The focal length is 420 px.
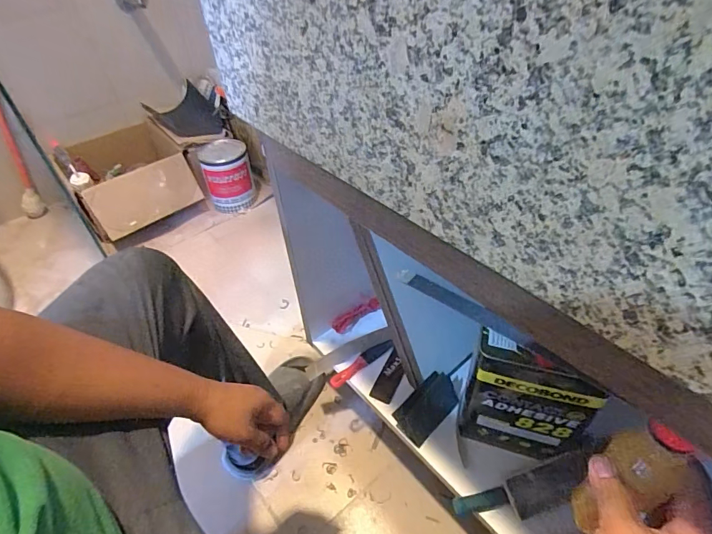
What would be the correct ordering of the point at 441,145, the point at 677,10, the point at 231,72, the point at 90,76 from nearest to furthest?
1. the point at 677,10
2. the point at 441,145
3. the point at 231,72
4. the point at 90,76

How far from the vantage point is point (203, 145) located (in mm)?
1515

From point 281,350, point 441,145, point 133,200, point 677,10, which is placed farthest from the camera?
point 133,200

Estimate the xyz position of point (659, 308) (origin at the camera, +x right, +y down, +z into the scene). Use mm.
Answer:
(159, 22, 222)

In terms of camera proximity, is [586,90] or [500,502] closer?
[586,90]

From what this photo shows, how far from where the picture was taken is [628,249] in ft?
0.72

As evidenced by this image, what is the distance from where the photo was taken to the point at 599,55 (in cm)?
18.4

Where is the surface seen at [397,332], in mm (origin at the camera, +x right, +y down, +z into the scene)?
(74, 116, 750)

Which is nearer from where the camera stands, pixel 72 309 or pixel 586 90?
pixel 586 90

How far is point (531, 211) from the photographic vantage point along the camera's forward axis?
0.831 ft

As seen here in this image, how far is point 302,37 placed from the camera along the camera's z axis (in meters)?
0.34

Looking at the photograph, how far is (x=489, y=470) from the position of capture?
0.69 metres

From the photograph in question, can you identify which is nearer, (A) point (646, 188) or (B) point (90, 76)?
(A) point (646, 188)

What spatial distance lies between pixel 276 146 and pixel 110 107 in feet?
4.71

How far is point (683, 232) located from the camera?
0.19 m

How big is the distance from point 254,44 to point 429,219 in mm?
247

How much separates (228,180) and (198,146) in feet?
0.55

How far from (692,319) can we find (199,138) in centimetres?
160.8

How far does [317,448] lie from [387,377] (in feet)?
0.75

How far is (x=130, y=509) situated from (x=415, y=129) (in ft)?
1.30

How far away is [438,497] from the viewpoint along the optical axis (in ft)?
2.63

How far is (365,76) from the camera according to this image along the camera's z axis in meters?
0.31

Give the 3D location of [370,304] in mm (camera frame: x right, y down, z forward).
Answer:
(30, 81, 906)
